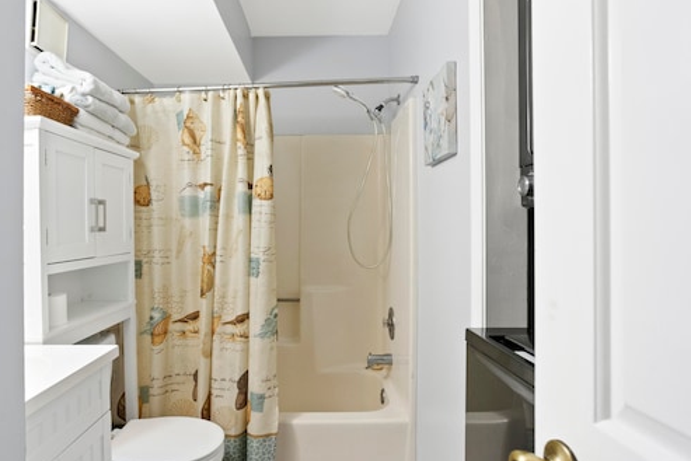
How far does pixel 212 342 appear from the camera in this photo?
212 cm

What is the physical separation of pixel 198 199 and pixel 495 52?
1414 millimetres

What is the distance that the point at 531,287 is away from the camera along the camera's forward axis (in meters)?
1.20

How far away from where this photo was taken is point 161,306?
212cm

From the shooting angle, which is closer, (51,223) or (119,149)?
(51,223)

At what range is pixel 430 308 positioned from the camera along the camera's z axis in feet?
6.48

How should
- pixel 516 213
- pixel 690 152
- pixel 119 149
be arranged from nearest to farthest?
pixel 690 152 → pixel 516 213 → pixel 119 149

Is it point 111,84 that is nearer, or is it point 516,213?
point 516,213

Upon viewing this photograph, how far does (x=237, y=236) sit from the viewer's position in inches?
82.2

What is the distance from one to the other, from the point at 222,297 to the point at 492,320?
1.24m

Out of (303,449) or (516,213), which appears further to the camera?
(303,449)

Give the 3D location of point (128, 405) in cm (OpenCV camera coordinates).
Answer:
(-96, 77, 197)

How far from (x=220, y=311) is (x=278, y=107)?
1.63m

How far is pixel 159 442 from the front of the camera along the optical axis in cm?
169

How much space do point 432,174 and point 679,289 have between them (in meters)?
1.60

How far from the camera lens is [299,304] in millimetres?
3017

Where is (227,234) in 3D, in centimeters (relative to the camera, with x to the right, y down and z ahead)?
(-55, 2, 211)

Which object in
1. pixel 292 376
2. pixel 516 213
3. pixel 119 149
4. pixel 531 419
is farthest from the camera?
pixel 292 376

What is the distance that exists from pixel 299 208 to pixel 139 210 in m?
1.12

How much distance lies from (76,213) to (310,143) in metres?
1.69

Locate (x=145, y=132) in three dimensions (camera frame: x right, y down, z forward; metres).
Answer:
(-0.96, -0.47, 2.14)

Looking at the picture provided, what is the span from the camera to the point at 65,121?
5.08 feet

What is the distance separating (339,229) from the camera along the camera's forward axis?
3030 mm
